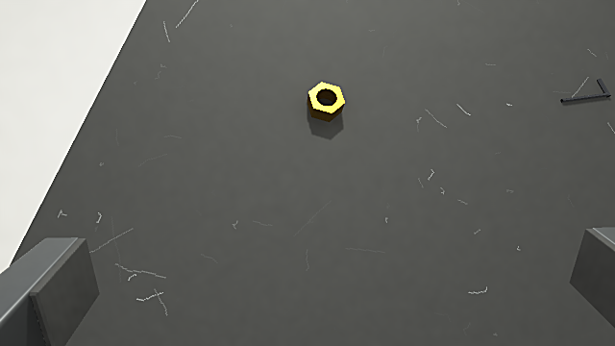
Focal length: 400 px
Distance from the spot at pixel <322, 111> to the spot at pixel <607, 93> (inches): 10.4
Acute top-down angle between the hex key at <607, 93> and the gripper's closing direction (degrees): 10
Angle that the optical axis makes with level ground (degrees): 65
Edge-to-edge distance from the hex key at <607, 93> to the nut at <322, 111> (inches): 7.8
